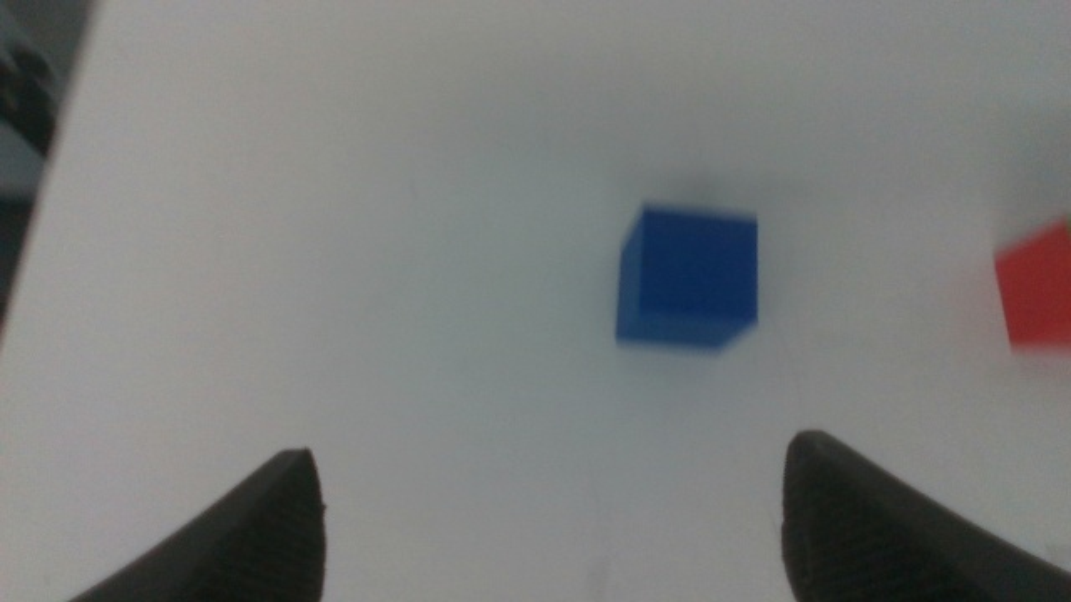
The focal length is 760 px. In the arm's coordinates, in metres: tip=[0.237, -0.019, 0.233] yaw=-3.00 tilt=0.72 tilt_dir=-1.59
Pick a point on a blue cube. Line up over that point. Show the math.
Blue cube: at (686, 275)
Spot straight below the gripper: (485, 547)
Gap right in the picture ≈ 0.079 m
Gap up in the picture ≈ 0.102 m
Picture right, in the arm's axes = (cos(yaw), sin(yaw)) = (cos(-3.00), sin(-3.00)) = (-0.990, -0.141)
Picture up, in the arm's axes = (-sin(yaw), cos(yaw)) = (0.141, -0.990)
Move = gap right × picture right + gap up × picture up = 0.079 × (-0.990, -0.141) + 0.102 × (0.141, -0.990) = (-0.064, -0.112) m
Target = tip + move = (0.237, -0.019) + (-0.064, -0.112) = (0.173, -0.131) m
Distance to move = √((-0.064)² + (-0.112)²) = 0.129 m
Lined up before moving (within 0.02 m)? 0.129 ≥ 0.02, so no
